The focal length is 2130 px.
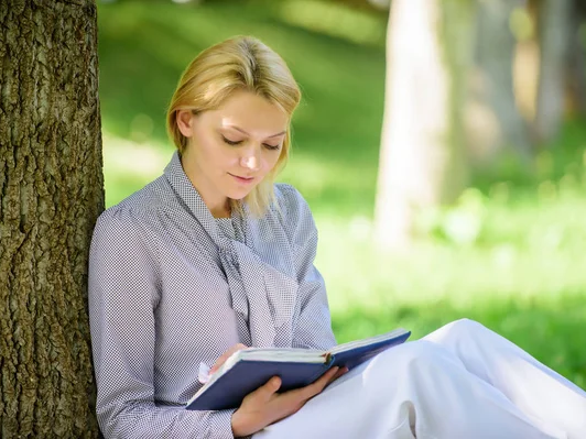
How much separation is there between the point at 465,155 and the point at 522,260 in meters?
2.44

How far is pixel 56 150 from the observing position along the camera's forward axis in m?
5.88

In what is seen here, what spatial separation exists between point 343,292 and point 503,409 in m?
7.28

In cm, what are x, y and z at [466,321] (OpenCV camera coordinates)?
(50, 30, 618)

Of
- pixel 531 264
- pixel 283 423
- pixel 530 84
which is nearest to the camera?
pixel 283 423

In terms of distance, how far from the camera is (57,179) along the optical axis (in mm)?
5903

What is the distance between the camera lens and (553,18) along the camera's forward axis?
26564mm

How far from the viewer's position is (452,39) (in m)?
15.8

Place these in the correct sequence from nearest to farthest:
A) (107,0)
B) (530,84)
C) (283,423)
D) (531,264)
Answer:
(283,423)
(531,264)
(530,84)
(107,0)

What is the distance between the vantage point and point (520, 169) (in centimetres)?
2114

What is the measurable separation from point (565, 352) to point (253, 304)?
4.47 m

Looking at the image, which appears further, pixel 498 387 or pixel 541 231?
pixel 541 231

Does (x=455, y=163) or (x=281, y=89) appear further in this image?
(x=455, y=163)

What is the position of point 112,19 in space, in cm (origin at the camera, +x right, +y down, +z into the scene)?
(-251, -279, 2963)

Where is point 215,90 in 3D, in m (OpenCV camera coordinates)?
(-0.22, -0.37, 6.11)

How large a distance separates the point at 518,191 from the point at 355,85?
13.0m

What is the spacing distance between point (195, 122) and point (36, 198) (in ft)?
2.12

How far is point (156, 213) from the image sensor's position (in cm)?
612

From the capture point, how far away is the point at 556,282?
12891 millimetres

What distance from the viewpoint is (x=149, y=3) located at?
31.9 metres

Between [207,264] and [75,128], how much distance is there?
0.56m

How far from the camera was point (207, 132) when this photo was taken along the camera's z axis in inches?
243
